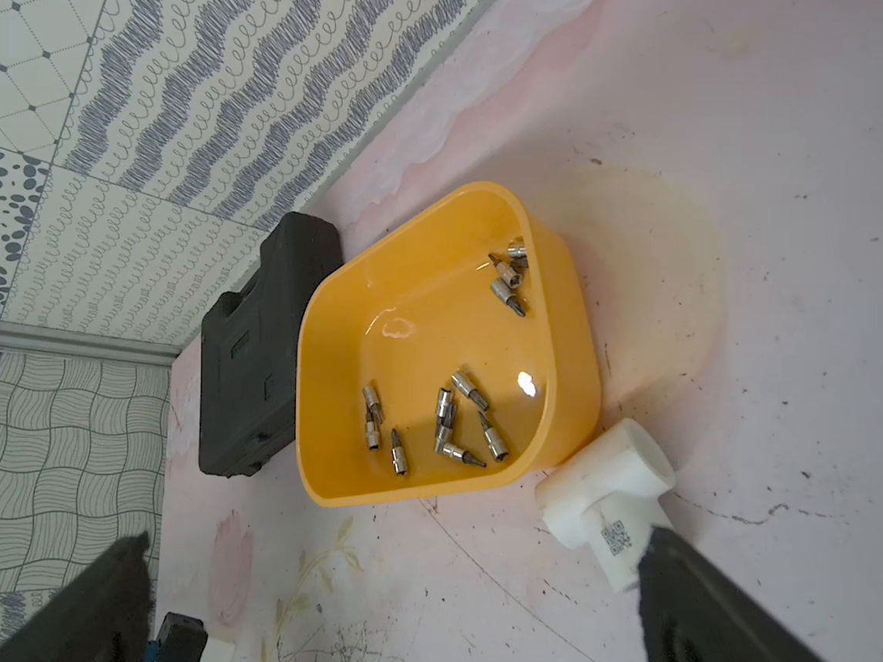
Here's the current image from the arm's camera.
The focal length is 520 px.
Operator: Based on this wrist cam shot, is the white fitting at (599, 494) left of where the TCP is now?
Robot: no
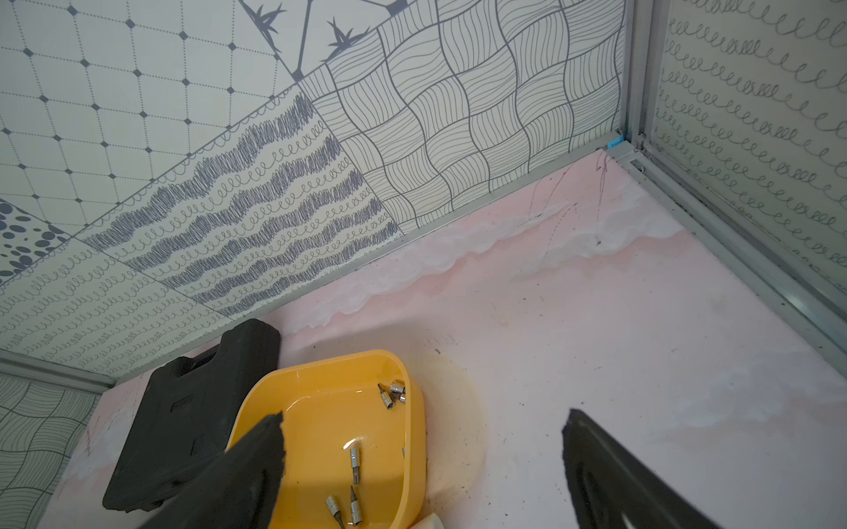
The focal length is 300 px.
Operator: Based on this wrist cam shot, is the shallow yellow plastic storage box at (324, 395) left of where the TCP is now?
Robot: yes
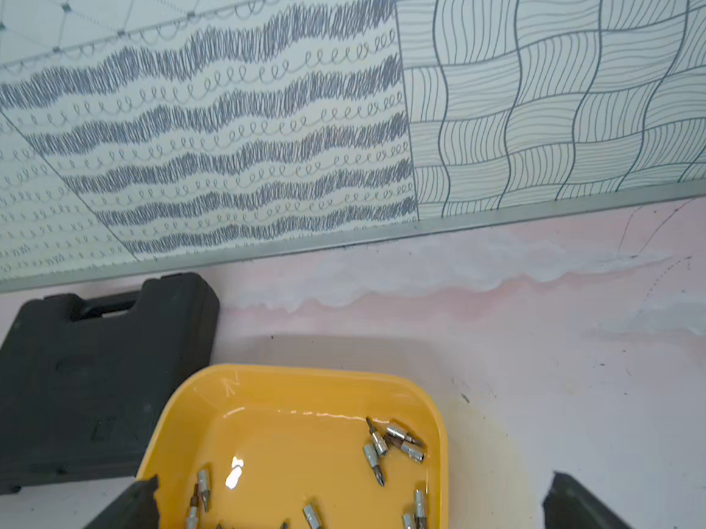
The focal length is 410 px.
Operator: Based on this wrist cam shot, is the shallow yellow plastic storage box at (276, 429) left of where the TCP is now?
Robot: yes
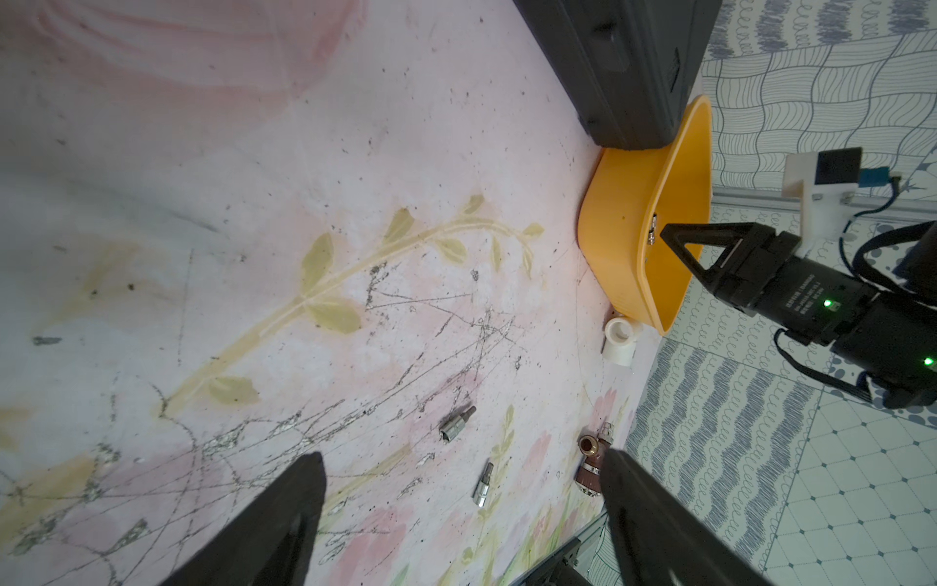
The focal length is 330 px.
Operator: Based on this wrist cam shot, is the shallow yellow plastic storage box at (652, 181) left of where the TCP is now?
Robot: no
